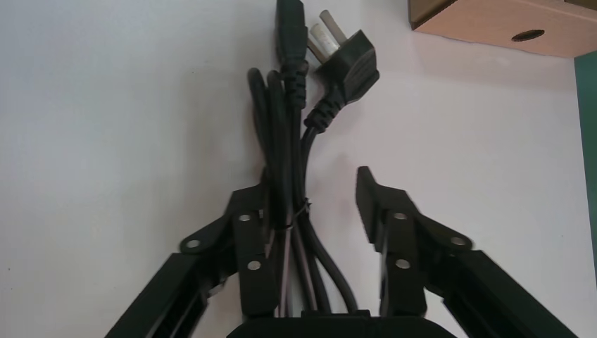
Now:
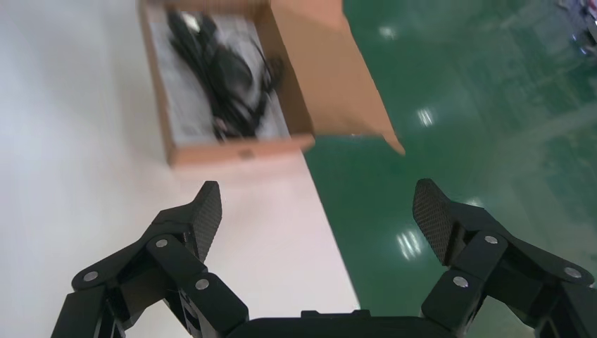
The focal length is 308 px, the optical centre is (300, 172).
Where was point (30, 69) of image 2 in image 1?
out of view
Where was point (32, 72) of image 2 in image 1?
out of view
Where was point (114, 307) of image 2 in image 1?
on the gripper
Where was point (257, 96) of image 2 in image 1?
out of view
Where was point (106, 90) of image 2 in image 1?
out of view
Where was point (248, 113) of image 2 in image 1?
out of view
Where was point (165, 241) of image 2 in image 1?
on the gripper
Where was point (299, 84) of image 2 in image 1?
out of view
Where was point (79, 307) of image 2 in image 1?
on the gripper
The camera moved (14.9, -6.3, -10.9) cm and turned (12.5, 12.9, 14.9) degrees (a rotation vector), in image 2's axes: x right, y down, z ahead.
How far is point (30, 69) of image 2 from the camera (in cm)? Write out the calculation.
Match in image 1: out of view, so can't triangulate
Depth: about 31.4 cm
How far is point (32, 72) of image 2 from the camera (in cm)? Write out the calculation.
Match in image 1: out of view, so can't triangulate
Depth: about 31.3 cm
